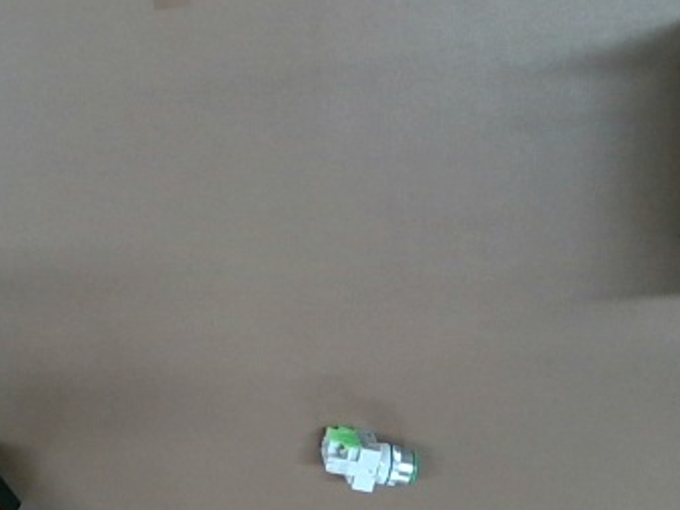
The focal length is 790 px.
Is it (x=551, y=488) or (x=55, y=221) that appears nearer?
(x=55, y=221)

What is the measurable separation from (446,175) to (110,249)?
0.232m

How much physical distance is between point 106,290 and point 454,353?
0.805ft

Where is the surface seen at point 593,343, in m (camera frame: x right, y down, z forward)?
(0.174, 0.061, 0.568)

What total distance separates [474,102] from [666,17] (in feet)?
0.437

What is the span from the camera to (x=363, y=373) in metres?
0.555

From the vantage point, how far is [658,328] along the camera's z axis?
571 millimetres

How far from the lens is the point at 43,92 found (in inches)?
19.71

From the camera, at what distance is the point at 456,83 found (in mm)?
528

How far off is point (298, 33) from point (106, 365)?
0.262 metres

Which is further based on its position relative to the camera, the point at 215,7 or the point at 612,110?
the point at 612,110

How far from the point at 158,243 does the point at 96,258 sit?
4.5 cm

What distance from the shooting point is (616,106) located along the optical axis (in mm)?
541

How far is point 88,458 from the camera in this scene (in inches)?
21.52

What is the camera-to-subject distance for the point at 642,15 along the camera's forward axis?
533 mm

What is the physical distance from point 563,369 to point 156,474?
11.71 inches

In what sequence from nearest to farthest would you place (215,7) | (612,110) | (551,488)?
(215,7) → (612,110) → (551,488)

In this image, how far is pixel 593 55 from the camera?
1.752 ft

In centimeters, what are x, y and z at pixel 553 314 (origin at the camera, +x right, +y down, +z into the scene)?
(14.5, 4.1, 56.2)

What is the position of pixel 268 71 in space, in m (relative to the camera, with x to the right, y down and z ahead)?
(-0.048, -0.120, 0.514)

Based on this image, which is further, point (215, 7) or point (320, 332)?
point (320, 332)

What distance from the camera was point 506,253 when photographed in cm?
55.1

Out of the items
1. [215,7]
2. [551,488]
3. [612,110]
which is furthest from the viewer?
[551,488]
